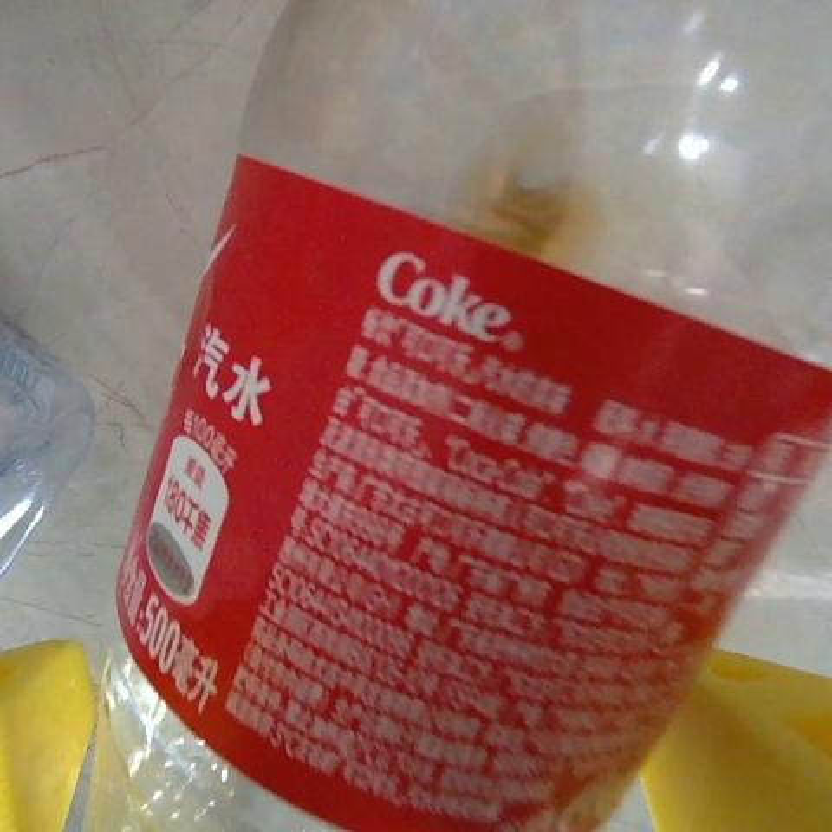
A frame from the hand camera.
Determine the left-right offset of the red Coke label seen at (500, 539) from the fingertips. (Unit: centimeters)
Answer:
About 1.1 centimeters right.
